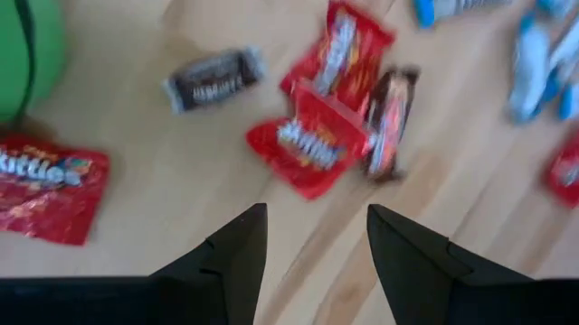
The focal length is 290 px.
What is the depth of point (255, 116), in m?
0.218
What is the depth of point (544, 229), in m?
0.306
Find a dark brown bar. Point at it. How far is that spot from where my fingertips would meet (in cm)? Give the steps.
Where the fingertips would meet: pixel (319, 216), depth ≈ 11.0 cm
Dark brown bar: pixel (214, 79), depth ≈ 19.3 cm
Forward = object depth - fingertip depth = 19.3 - 11.0 = 8.3 cm
Right of the fingertips ≈ -6.1 cm
Down from the fingertips ≈ -7.6 cm
Total distance = √(forward² + right² + down²) = √(8.3² + (-6.1)² + (-7.6)²) = 12.8 cm
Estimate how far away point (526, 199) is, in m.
0.292
